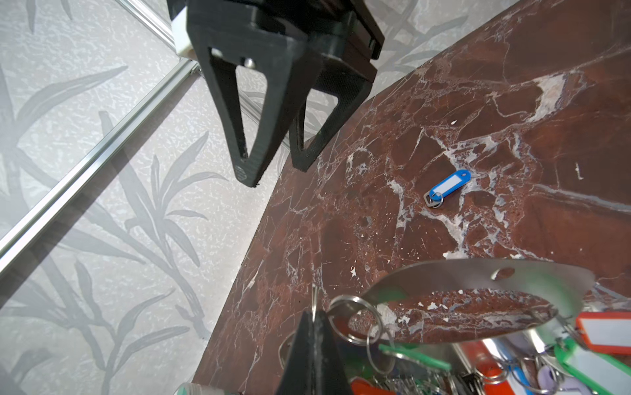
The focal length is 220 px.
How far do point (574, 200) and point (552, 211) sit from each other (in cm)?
1.6

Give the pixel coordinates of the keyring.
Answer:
(450, 186)

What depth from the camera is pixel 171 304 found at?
526 mm

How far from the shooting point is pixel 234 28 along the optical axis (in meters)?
0.091

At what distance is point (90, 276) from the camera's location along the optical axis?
0.453 metres

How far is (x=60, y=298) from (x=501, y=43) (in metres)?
0.858

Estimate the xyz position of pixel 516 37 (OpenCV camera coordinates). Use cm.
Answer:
(28.3, -20.8, 30.9)

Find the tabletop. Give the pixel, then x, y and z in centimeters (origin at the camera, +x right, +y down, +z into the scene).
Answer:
(512,102), at (23.7, -10.5, 26.5)

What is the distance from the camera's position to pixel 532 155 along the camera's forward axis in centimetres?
22.1

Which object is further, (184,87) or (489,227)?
(184,87)

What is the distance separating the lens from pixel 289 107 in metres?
0.100

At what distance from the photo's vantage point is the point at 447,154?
29.5cm

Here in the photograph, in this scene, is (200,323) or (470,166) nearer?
(470,166)

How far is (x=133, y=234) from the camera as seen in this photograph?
51.1 centimetres

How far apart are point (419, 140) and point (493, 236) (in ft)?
0.591

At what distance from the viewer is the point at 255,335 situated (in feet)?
1.316

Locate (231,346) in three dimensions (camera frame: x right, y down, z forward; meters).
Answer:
(-0.164, 0.277, 0.438)

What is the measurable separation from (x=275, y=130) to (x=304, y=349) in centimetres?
8.5

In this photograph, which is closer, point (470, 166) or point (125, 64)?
point (470, 166)
